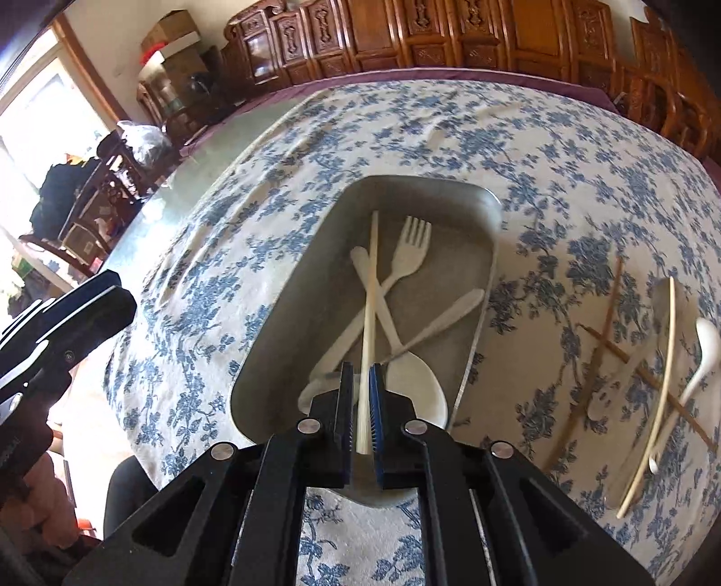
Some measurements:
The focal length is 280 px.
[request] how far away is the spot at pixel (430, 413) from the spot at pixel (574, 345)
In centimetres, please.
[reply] About 11.5 centimeters apart.
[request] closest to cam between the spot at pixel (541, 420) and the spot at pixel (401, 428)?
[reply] Looks like the spot at pixel (401, 428).
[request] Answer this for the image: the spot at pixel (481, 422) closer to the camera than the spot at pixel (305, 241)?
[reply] yes
